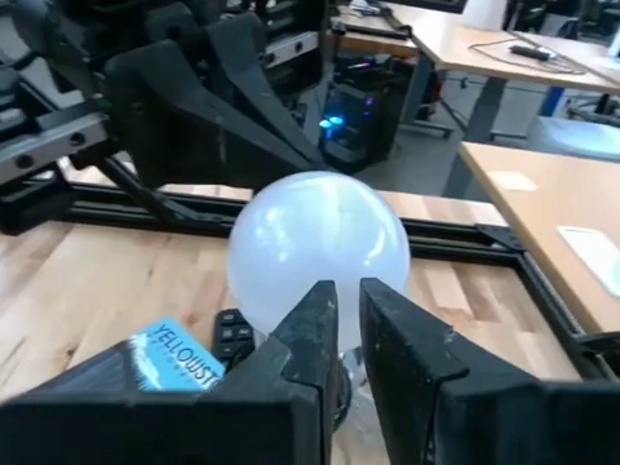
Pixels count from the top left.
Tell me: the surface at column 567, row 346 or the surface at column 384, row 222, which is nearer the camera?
The surface at column 384, row 222
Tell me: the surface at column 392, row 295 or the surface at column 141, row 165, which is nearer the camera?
The surface at column 392, row 295
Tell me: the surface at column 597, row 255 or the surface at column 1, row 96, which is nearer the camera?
The surface at column 1, row 96
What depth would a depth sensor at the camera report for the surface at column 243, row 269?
0.141m
